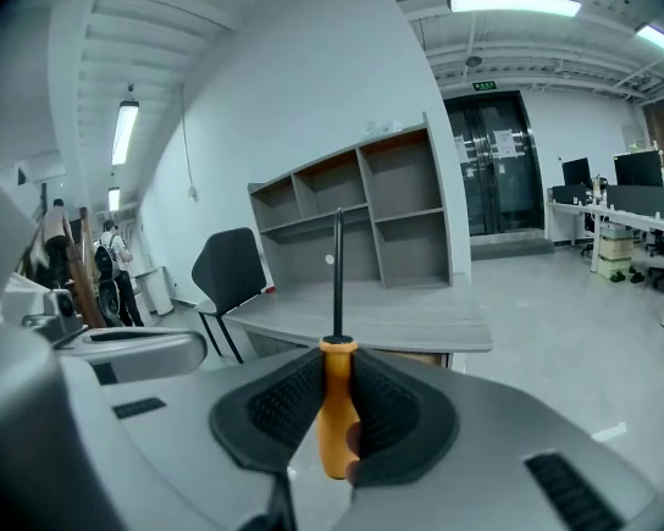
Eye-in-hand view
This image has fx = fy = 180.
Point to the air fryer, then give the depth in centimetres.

Not in frame

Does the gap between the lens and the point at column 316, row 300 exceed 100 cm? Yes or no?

No

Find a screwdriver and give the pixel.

column 337, row 415

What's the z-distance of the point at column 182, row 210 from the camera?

Roughly 167.4 cm

